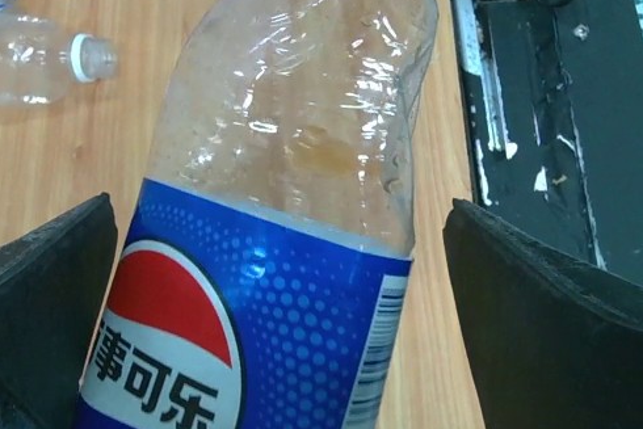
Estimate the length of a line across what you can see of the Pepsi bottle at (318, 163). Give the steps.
Physical size ≈ 5.4 cm
Edges: (158, 127), (412, 185)
Size in pixels = √((412 − 158)² + (185 − 127)²) = 261 px
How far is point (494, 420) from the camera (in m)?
0.115
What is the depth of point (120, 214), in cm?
37.6
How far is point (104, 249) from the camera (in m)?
0.139
